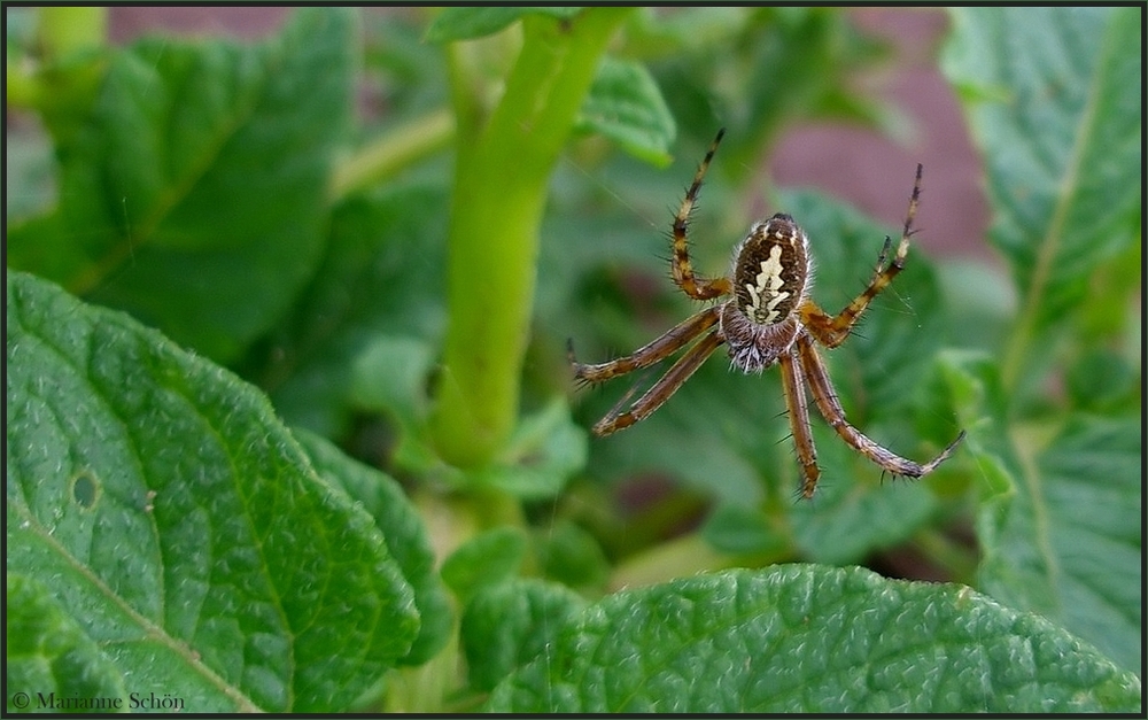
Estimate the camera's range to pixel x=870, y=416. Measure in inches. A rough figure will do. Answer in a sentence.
The distance between the camera and pixel x=870, y=416 comes out to 7 inches.
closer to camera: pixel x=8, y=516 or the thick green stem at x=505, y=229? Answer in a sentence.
Pixel x=8, y=516 and the thick green stem at x=505, y=229 differ in depth, and the closer of them is pixel x=8, y=516.
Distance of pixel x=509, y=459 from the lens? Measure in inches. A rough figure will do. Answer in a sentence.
In camera coordinates, pixel x=509, y=459 has a depth of 7 inches.
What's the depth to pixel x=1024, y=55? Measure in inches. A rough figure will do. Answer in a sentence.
The camera sees pixel x=1024, y=55 at a depth of 8 inches.
